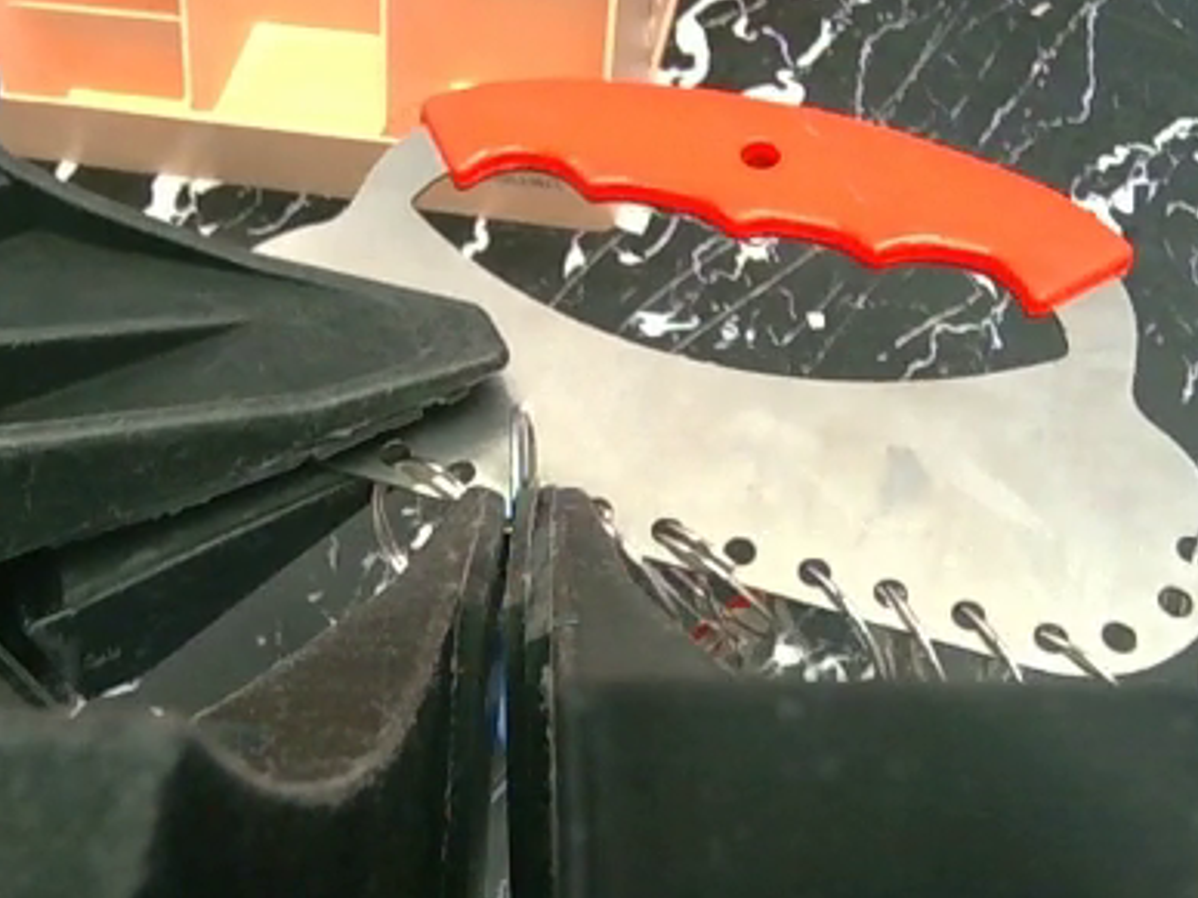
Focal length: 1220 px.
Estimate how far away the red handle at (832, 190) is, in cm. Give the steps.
Real size ~ 11.5 cm
Endpoints: (431, 101), (1128, 256)
Apparent size = sqrt((1128 - 431)**2 + (256 - 101)**2) = 714 px
Depth = focal length * real size / apparent size = 1220 * 11.5 / 714 = 19.6 cm
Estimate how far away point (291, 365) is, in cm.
16.9
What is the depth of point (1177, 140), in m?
0.436
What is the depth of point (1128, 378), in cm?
17.2
